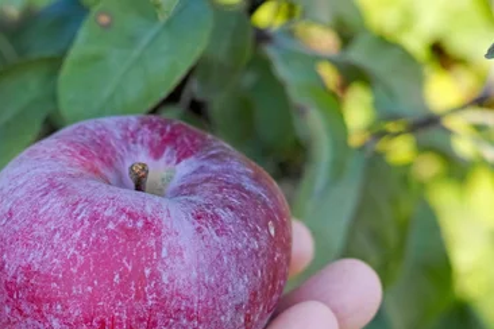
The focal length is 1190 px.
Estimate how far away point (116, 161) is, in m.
0.320
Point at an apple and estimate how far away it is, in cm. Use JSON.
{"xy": [130, 259], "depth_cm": 29.0}
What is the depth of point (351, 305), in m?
0.353
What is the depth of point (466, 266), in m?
0.491
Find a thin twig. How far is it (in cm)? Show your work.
Location: (428, 119)
Endpoints: (365, 143), (491, 96)
Span in the image = √((491 − 365)² + (143 − 96)²) = 134 px
Actual span ≈ 4.4 cm
Distance = focal length × actual span ÷ span in the image = 1190 × 4.4 ÷ 134 = 39.1 cm
